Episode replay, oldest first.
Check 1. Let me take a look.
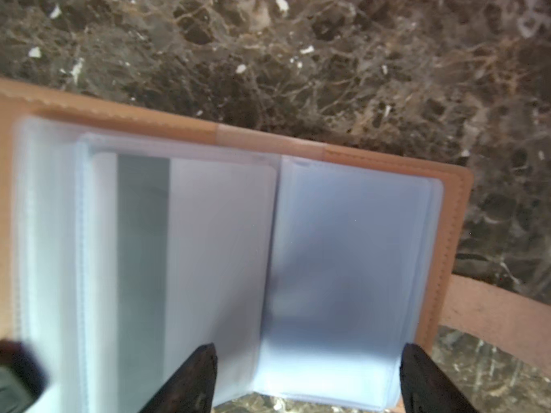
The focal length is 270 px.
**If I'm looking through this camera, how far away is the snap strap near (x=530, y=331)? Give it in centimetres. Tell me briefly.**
Roughly 10.5cm.

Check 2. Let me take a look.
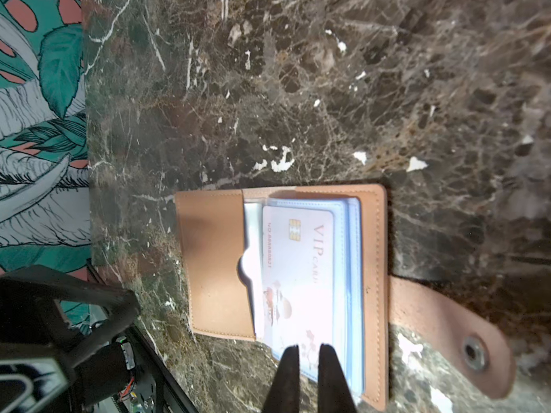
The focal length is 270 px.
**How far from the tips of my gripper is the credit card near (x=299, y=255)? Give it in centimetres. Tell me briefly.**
About 6.6cm straight-line.

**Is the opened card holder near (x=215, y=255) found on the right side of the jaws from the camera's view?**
no

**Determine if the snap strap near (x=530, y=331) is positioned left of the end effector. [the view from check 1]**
no

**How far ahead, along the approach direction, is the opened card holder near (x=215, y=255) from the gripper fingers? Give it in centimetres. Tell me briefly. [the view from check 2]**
That'd be 10.0cm.

